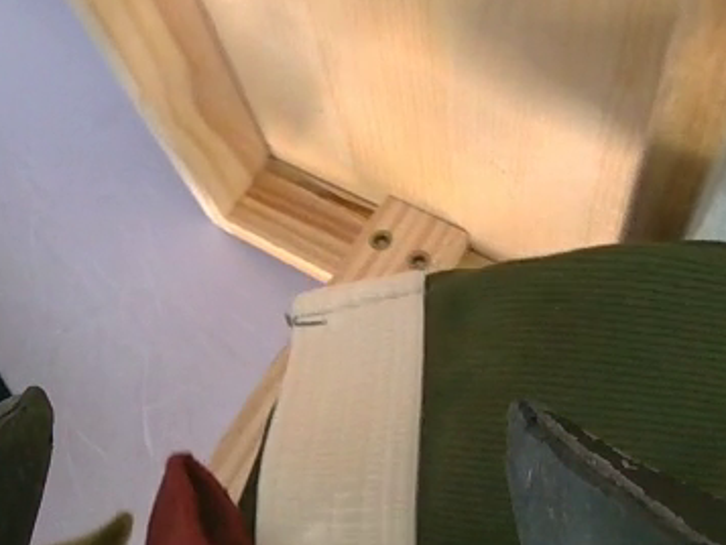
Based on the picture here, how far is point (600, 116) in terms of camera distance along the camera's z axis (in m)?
0.267

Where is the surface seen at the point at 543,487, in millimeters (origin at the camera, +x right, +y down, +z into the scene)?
(28, 34, 125)

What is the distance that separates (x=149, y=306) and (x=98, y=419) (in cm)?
6.8

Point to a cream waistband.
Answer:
(340, 497)

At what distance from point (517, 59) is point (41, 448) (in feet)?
0.639

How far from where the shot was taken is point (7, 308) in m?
0.424

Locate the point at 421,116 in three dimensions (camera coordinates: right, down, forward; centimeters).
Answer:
(2.3, -6.2, 32.7)

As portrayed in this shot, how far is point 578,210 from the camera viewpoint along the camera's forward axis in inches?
12.72

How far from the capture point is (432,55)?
289 millimetres

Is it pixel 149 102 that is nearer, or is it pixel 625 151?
pixel 625 151

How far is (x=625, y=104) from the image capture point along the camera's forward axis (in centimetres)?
25.5

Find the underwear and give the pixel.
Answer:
(657, 352)

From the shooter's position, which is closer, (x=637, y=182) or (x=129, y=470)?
(x=637, y=182)

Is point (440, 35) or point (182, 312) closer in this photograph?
point (440, 35)

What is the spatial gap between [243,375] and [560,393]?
0.929 ft

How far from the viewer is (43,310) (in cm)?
42.7

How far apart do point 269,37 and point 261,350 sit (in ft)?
0.571

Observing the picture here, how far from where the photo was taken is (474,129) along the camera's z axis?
0.313 m

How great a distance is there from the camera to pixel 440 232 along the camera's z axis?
39.5 centimetres
